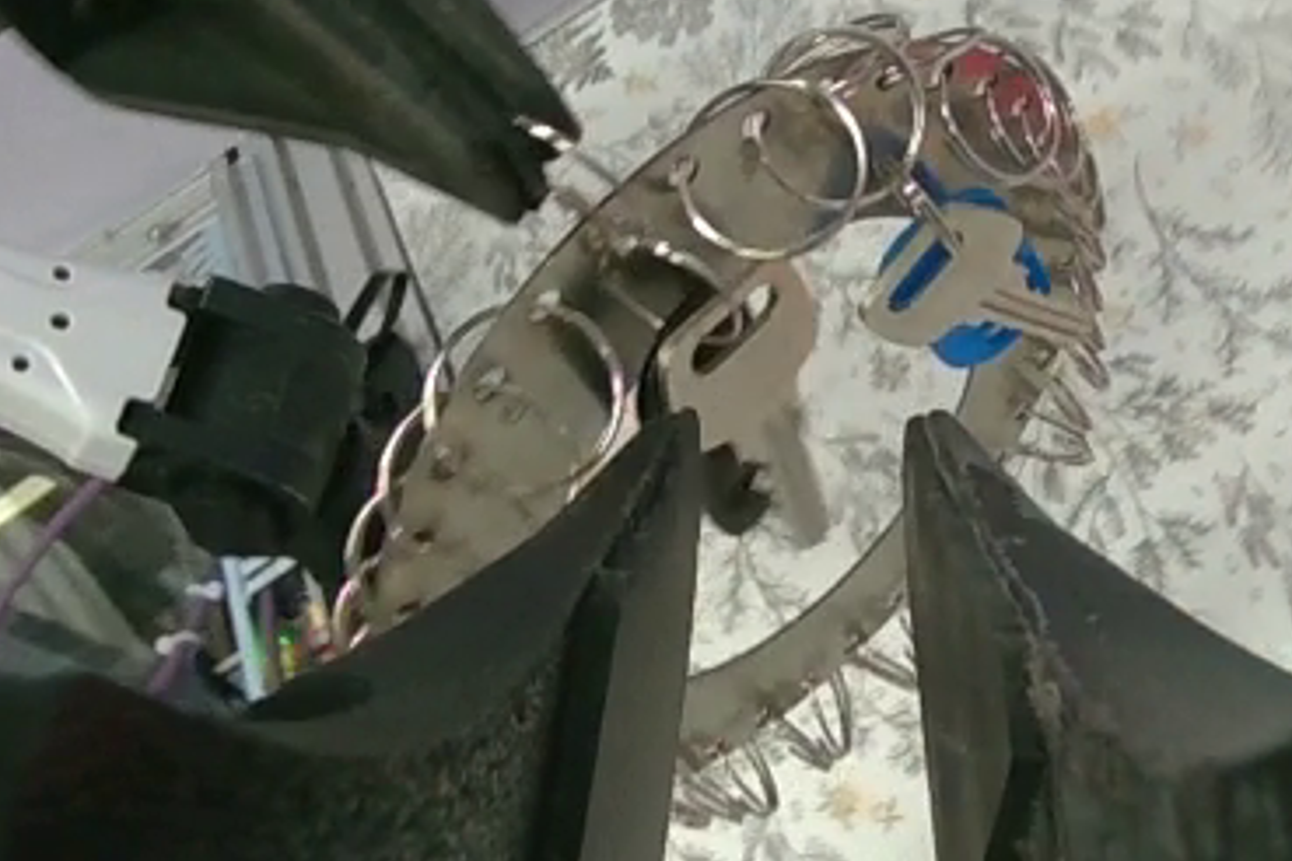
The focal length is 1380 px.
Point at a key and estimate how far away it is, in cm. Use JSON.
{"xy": [982, 285], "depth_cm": 18.1}
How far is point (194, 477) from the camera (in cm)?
47.0
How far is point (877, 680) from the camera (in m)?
0.483
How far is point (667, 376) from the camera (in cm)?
16.3
